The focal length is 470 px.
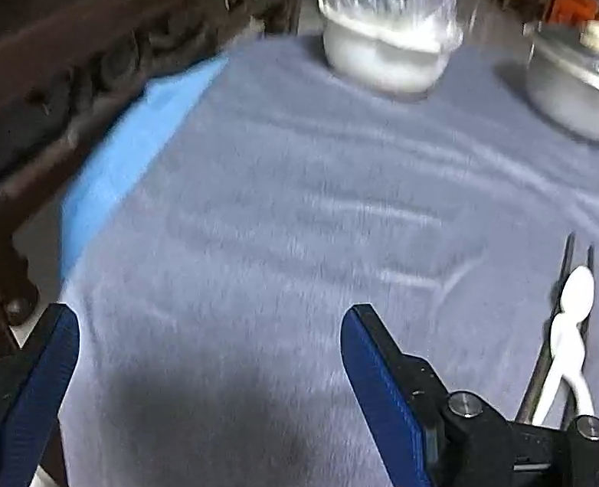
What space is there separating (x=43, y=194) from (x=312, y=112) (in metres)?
0.279

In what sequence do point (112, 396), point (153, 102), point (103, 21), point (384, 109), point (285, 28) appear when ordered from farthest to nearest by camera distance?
point (285, 28)
point (384, 109)
point (153, 102)
point (103, 21)
point (112, 396)

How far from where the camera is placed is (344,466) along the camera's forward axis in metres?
0.232

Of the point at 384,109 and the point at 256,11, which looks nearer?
the point at 384,109

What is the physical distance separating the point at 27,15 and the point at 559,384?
0.442 metres

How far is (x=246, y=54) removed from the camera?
55.7 centimetres

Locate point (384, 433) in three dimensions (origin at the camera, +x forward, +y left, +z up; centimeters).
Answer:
(9.0, -1.9, -3.9)

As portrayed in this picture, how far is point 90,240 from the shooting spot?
12.09 inches

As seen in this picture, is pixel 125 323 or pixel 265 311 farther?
pixel 265 311

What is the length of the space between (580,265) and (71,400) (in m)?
0.414

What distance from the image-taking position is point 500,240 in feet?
1.254

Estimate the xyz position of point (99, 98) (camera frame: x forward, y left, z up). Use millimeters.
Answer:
(390, 182, 133)

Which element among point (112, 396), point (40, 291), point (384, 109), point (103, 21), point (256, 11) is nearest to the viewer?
point (112, 396)

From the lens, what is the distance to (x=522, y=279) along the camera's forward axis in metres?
0.354

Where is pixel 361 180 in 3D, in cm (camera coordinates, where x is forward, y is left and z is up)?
(40.9, -5.5, 5.4)

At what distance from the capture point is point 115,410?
0.228 meters

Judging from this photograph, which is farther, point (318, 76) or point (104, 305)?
point (318, 76)

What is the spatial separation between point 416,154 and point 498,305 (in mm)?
186

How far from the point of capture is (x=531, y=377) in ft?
0.944

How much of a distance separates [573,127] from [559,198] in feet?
0.592

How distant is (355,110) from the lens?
496mm

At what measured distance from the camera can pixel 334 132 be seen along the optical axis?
0.456 meters

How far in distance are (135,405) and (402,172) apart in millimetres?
307
